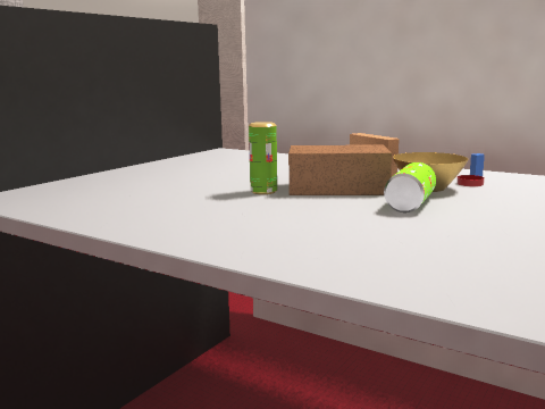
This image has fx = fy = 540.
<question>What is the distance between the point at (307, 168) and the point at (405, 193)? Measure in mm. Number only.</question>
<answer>210</answer>
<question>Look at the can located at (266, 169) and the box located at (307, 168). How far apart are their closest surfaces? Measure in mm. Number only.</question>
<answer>23</answer>
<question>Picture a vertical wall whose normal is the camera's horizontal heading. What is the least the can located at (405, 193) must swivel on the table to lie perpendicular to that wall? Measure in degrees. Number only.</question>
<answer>26</answer>
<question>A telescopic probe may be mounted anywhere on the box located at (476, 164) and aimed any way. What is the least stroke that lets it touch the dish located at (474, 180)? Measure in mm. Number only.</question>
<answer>19</answer>
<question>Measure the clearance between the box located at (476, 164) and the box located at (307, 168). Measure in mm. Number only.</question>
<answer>194</answer>
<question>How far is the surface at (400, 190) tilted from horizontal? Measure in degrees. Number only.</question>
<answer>90</answer>
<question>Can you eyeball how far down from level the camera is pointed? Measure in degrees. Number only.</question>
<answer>14</answer>
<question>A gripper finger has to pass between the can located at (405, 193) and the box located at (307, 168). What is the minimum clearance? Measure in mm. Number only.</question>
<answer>17</answer>
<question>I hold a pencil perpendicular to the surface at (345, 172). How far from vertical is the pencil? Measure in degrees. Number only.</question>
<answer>90</answer>
